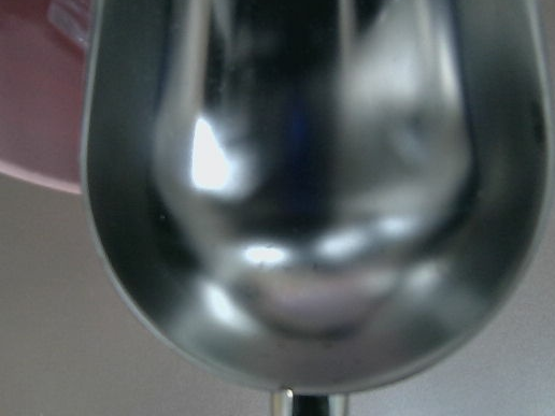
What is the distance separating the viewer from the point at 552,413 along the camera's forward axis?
31.6cm

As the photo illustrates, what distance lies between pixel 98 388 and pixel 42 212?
105 mm

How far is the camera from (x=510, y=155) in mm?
148

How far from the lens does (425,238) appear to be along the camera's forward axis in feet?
0.447

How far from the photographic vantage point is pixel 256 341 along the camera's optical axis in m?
0.124

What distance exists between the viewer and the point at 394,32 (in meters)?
0.137

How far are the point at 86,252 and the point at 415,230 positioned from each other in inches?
6.35

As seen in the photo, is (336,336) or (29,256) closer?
(336,336)

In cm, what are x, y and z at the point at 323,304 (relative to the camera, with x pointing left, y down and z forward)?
(-1.2, 2.5, 12.9)

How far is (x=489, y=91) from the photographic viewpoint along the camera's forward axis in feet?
0.469

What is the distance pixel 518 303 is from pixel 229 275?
211 mm

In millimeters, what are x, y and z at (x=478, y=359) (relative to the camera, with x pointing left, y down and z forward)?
(-116, 88, 290)

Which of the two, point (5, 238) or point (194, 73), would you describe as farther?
point (5, 238)

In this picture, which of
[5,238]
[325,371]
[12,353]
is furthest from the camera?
[12,353]

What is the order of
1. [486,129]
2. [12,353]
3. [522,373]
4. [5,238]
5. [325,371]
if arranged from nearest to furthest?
[325,371]
[486,129]
[5,238]
[12,353]
[522,373]

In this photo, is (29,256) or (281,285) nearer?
(281,285)

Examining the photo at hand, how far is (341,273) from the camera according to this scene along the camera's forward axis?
0.433 feet

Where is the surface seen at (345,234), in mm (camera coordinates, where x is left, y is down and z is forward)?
(-18, 7, 133)

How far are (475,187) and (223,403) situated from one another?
0.200 metres

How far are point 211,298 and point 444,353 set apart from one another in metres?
0.072

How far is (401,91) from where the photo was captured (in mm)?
137

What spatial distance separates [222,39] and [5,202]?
0.469 feet

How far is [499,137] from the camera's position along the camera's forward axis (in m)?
0.145
